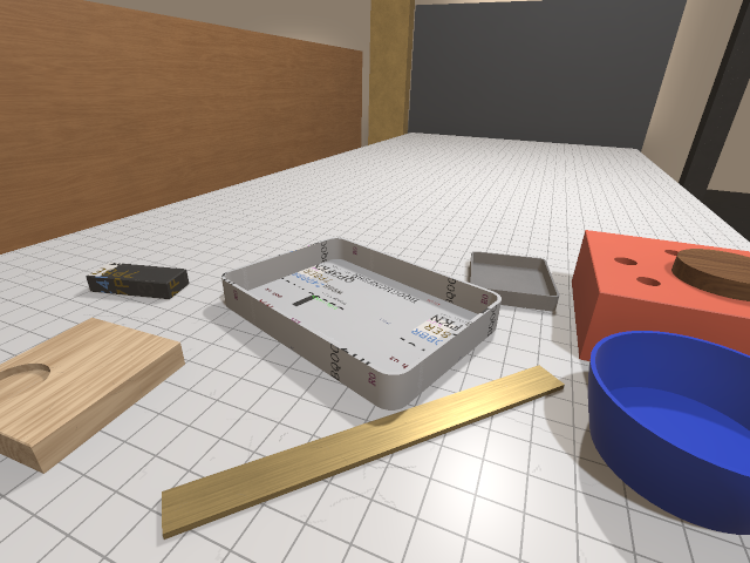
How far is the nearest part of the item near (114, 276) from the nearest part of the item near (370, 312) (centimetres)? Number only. 4
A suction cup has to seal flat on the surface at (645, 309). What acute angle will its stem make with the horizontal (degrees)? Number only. 0
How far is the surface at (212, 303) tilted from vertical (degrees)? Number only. 90
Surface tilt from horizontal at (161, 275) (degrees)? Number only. 0
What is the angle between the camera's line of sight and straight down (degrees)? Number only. 64
